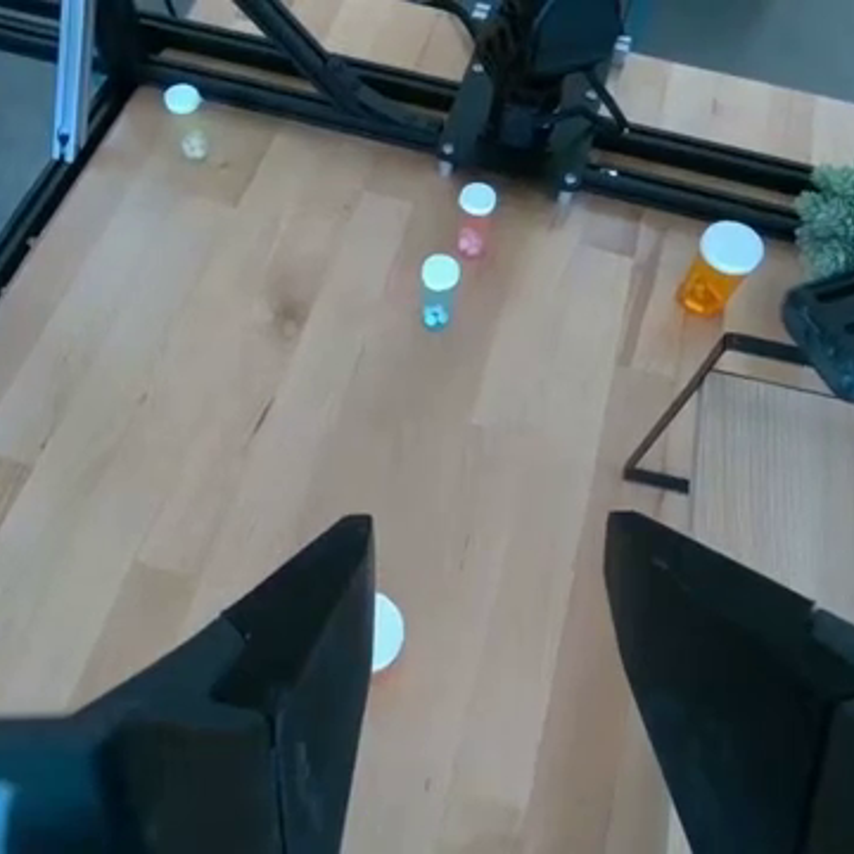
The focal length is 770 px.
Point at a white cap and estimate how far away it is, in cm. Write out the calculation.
Position in the image: (727, 245)
Endpoints: (700, 247), (762, 247)
Size in the image = 762 − 700 = 62 px
True size ≈ 4.5 cm
Depth = focal length × true size ÷ size in the image = 770 × 4.5 ÷ 62 = 55.9 cm
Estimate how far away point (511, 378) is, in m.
0.581
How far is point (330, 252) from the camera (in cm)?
62.7
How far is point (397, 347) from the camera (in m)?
0.588
